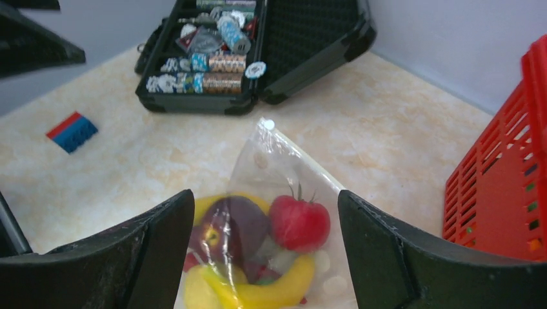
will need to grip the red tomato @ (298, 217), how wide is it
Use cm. 7.5 cm or so.
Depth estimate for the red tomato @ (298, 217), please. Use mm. 337 mm.
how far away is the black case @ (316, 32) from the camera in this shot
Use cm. The depth is 46.8 cm.
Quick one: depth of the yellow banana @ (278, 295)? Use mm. 290 mm, roughly.
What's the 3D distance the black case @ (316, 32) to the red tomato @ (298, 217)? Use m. About 0.314 m.
